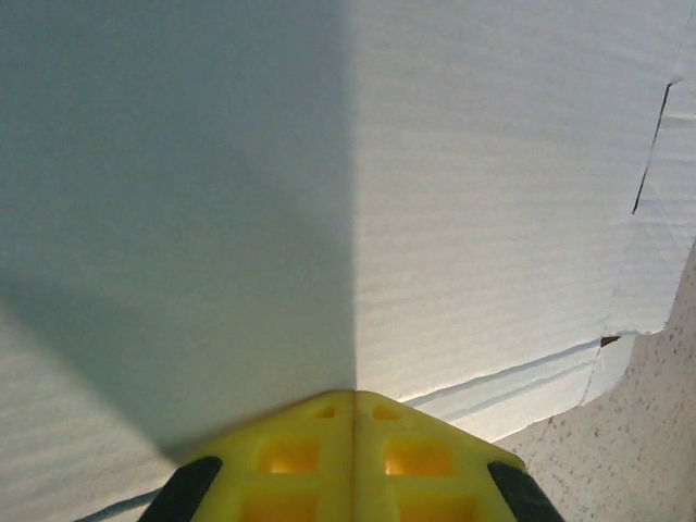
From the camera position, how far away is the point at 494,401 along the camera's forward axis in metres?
0.12

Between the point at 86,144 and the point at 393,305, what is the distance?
0.06 metres

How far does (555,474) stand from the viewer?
161 millimetres

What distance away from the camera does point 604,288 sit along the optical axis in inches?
5.54

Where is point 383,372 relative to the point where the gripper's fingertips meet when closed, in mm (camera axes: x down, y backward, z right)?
(-9, -4, 7)

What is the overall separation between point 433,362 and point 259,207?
0.198 feet

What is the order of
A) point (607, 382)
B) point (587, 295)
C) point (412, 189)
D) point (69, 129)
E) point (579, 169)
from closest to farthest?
point (69, 129), point (412, 189), point (579, 169), point (587, 295), point (607, 382)

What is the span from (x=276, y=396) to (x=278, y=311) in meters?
0.02

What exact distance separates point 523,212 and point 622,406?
130mm

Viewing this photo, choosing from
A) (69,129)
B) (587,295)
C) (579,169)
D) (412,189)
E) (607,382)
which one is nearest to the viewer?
(69,129)

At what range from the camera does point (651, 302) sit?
0.16 metres

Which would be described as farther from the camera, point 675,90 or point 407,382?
point 675,90

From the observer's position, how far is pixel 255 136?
6.8 centimetres

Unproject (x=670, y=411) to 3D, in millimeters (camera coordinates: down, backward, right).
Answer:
(78, -215, 165)

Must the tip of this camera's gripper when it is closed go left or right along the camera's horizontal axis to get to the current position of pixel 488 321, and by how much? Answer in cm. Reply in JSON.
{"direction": "right", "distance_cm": 3.6}

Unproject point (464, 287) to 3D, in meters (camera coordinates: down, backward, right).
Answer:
(0.007, -0.104, 0.029)

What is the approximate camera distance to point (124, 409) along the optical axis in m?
0.07

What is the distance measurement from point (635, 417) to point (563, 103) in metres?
0.16

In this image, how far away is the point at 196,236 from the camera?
6.7 centimetres

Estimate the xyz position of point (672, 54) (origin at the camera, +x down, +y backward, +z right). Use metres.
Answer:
(-0.061, -0.124, 0.096)

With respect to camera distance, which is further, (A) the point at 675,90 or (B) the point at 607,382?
(B) the point at 607,382

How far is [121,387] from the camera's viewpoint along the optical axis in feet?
0.22

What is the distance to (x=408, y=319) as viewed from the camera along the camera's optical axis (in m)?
0.10

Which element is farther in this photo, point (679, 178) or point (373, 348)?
point (679, 178)

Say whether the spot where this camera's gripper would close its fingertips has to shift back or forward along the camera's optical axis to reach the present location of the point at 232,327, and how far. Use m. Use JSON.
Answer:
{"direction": "back", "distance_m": 0.019}

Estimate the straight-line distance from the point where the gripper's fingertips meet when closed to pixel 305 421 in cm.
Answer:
2.1

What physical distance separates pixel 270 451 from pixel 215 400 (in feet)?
0.05
